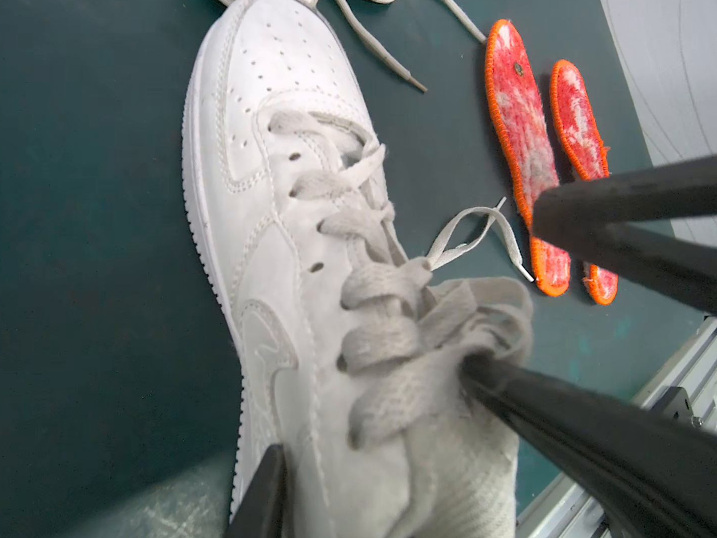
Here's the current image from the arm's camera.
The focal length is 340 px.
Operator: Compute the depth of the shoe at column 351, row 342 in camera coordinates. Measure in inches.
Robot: 3.3
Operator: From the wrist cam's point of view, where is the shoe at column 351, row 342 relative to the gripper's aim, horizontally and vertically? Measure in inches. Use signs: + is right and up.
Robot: (+0.3, +1.5)
